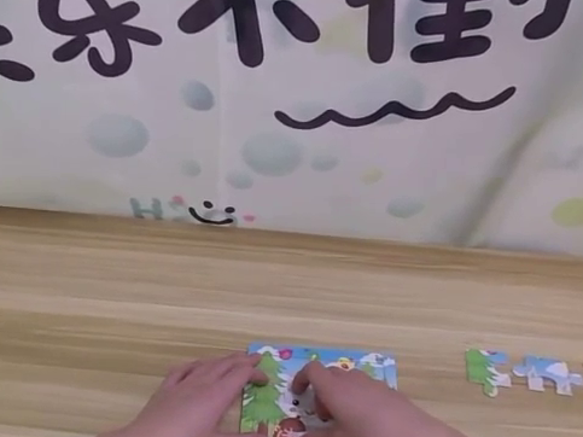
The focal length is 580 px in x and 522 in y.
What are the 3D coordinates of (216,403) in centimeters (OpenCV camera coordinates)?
(-6.4, 17.4, 47.1)

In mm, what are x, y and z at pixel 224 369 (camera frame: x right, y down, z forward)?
(-61, 153, 509)

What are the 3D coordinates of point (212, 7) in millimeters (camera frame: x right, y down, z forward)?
(-61, -175, 463)

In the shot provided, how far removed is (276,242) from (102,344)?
0.24m

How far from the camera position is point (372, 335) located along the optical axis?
23.48 inches

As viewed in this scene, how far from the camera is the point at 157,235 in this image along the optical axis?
0.67 meters

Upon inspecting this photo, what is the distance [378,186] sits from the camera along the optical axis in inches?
24.59

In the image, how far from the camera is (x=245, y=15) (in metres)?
0.47

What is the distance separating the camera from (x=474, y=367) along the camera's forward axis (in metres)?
0.58

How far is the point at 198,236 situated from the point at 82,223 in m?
0.14

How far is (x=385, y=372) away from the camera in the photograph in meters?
0.56

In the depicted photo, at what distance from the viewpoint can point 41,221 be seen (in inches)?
26.73

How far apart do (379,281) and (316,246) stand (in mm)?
89

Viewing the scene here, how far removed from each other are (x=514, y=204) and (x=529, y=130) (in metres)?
0.13

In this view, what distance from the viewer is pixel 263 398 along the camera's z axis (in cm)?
53.3

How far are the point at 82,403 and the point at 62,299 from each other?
133 mm

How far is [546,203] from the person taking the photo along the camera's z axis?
670 mm
